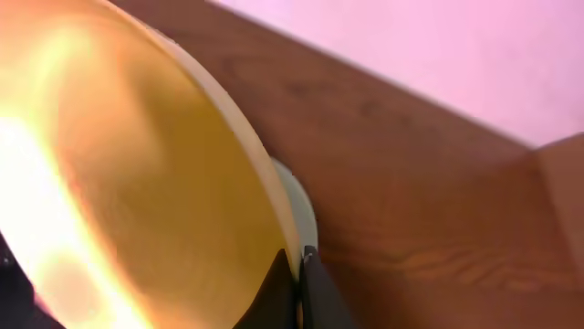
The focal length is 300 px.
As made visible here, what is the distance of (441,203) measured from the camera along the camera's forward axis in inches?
20.01

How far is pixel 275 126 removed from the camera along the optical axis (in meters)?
0.41

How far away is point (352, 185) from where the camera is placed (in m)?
0.43

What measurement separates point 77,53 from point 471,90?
24.83 inches

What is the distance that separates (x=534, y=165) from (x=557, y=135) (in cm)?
8.2

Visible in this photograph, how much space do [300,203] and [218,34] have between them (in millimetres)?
275

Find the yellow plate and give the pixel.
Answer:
(119, 184)

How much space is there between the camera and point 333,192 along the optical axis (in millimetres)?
411

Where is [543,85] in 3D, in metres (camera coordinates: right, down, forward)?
(0.473, -0.145, 0.545)

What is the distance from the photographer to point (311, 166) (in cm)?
41.0

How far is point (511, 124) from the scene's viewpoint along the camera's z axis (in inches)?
25.91

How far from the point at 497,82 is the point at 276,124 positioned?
436 millimetres

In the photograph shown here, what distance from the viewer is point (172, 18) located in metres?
0.40

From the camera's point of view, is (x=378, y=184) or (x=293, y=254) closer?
(x=293, y=254)

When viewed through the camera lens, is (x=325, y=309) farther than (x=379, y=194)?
No

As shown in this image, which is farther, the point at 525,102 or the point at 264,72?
the point at 525,102

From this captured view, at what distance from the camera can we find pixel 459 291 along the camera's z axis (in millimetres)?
449

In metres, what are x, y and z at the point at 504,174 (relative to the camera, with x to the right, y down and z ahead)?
(0.468, 0.024, 0.639)
